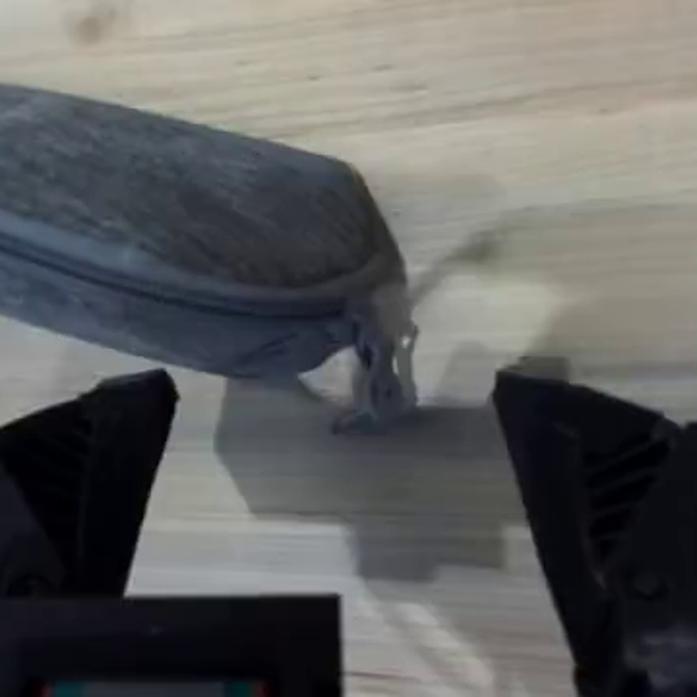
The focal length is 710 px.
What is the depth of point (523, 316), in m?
0.240
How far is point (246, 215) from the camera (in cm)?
19.4
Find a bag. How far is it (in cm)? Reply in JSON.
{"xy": [181, 241], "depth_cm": 17.9}
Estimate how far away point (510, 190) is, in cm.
23.8
